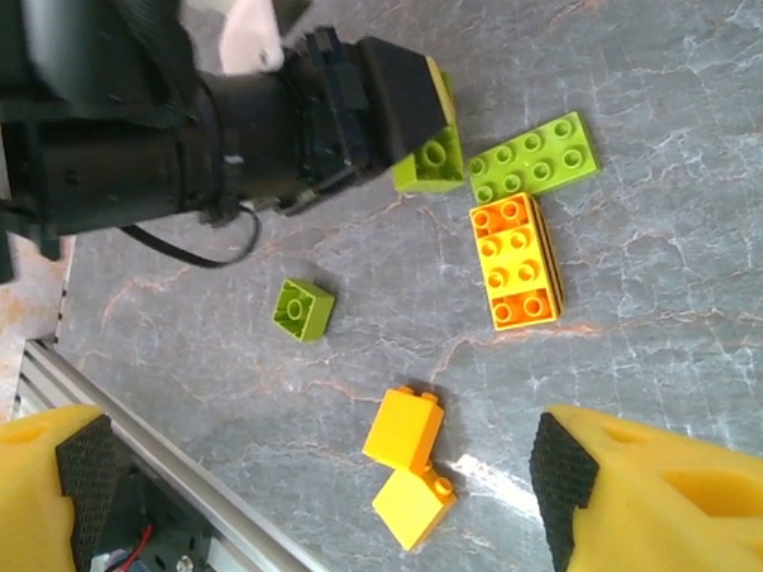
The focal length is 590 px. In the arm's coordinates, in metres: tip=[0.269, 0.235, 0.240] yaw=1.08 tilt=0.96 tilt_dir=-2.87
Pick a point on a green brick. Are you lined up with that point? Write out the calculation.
Green brick: at (548, 156)
Spot straight below the gripper: (686, 359)
Error right in the image: about -0.050 m
Error up in the image: about 0.097 m
Image right, in the arm's axes = (cos(yaw), sin(yaw)) = (cos(1.08), sin(1.08)) = (0.471, 0.882)
Image up, in the arm's axes = (-sin(yaw), cos(yaw)) = (-0.882, 0.471)
Move = error right * image right + error up * image up = -0.050 * (0.471, 0.882) + 0.097 * (-0.882, 0.471) = (-0.109, 0.002) m
New position = tip + move = (0.269, 0.235) + (-0.109, 0.002) = (0.160, 0.237) m
Length of the move = sqrt((-0.109)^2 + 0.002^2) = 0.109 m
Lined up (within 0.02 m)? 0.109 >= 0.02, so no
